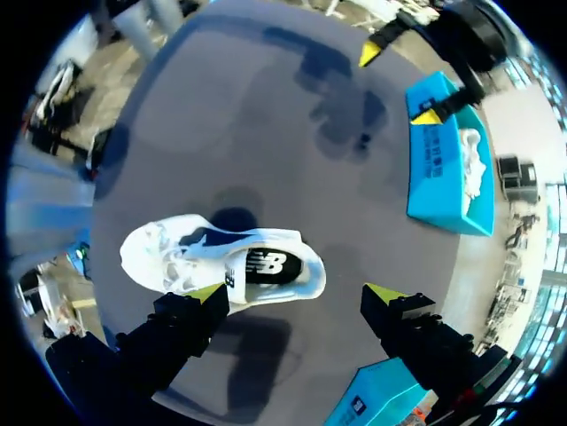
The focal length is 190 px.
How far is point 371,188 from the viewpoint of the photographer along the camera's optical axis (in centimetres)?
33.4

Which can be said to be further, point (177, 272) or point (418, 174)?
point (418, 174)

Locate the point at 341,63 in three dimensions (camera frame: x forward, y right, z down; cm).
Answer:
(31.9, 10.7, -36.5)

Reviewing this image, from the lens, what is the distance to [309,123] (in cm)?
29.9

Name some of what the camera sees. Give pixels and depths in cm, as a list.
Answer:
- white shoe (173,253): 17.3 cm

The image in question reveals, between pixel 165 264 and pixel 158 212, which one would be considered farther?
pixel 158 212

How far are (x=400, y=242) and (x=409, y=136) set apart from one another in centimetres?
26.2

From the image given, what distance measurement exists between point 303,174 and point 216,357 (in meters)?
0.376

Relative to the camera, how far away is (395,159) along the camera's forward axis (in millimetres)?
352

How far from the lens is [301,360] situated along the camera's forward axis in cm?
30.5

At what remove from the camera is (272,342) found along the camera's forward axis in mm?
289

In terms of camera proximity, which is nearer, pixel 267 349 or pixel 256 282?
pixel 256 282

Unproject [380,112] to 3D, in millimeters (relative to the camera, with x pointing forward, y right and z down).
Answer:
(344, 192, -241)

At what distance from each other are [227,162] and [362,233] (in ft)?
0.866

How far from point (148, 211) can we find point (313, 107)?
1.104 ft

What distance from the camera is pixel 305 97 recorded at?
0.296 metres

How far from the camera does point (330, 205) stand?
0.311m

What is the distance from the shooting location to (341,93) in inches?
12.47
